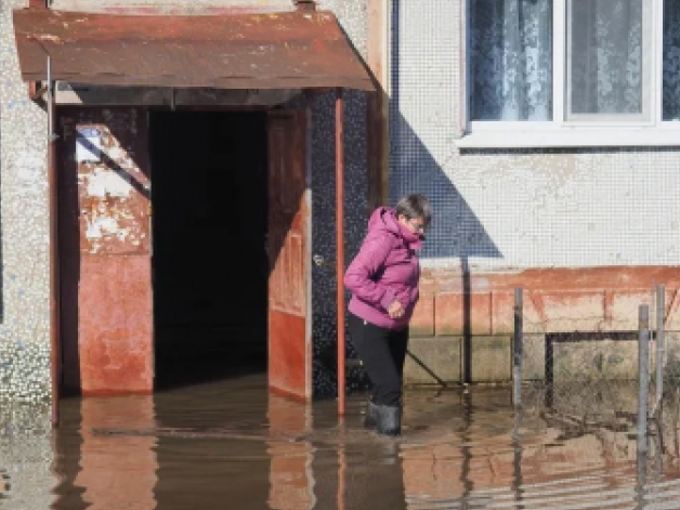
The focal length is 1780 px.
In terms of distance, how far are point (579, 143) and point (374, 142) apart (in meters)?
1.56

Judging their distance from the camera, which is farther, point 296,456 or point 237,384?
point 237,384

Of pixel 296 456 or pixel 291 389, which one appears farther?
pixel 291 389

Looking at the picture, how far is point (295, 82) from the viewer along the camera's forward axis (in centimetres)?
1164

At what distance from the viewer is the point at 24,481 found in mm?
9741

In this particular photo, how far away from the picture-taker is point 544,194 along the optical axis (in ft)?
43.5

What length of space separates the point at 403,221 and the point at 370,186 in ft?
6.37

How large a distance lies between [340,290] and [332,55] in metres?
1.60

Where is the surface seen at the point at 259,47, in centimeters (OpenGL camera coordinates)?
(-55, 141, -1213)

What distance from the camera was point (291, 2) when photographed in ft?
42.2

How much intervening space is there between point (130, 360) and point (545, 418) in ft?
10.2

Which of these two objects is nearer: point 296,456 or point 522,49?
point 296,456

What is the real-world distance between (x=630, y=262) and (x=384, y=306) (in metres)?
2.98

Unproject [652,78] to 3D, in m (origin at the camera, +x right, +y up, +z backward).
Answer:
(2.38, 1.34, -13.53)

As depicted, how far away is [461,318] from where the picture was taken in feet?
43.1

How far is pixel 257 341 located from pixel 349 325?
486 cm

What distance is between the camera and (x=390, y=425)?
1114cm

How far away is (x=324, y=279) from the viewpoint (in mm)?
13012

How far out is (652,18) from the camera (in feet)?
44.4

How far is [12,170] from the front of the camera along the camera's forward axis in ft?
41.4

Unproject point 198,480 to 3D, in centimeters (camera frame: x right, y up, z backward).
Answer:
(-77, -123, -970)
